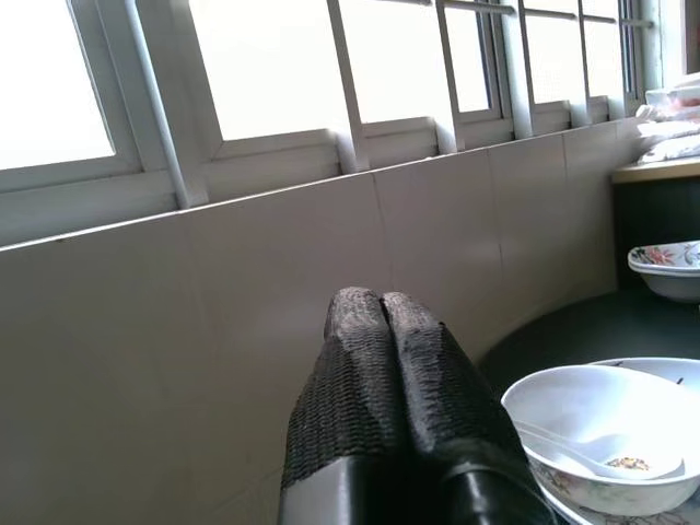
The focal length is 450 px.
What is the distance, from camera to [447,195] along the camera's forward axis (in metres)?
0.52

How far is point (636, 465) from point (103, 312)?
38.0cm

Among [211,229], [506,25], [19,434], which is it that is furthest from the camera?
[506,25]

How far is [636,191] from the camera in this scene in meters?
0.79

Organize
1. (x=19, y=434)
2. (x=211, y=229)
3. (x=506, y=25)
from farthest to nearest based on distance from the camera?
(x=506, y=25) > (x=211, y=229) > (x=19, y=434)

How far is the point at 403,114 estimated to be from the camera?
605 millimetres

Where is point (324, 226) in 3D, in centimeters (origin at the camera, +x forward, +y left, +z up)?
(40.6, 2.8, 3.3)

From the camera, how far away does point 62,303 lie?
28.1 cm

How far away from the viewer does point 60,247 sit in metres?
0.28

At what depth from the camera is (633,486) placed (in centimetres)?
25.8

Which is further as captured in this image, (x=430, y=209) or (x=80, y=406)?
(x=430, y=209)

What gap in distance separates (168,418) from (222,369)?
0.05 meters

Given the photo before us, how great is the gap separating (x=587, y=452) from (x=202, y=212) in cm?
33.9

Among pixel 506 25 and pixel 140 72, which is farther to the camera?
pixel 506 25

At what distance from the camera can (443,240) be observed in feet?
1.69

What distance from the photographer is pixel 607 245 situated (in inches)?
32.00

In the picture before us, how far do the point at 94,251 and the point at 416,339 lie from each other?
0.935 feet

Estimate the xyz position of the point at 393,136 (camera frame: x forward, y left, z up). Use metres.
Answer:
(0.575, -0.049, 0.163)

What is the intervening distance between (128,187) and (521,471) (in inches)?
15.31

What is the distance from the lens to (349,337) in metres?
0.07

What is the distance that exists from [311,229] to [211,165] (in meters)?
0.11

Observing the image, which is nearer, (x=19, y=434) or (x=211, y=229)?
(x=19, y=434)

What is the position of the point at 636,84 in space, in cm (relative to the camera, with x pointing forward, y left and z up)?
(104.7, -66.4, 42.2)
